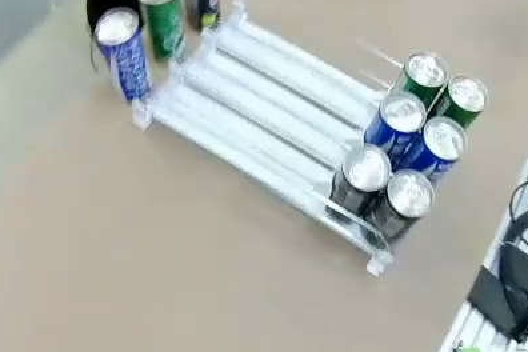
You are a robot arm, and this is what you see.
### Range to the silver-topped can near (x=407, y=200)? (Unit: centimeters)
Maybe 48 cm.

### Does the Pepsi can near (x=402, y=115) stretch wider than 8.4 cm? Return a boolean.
false

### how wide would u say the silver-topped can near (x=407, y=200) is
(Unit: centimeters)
About 5 cm.

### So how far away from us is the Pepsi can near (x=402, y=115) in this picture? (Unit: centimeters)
It's roughly 49 cm from the lens.

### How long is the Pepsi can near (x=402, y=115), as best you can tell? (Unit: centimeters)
Somewhere around 7 cm.

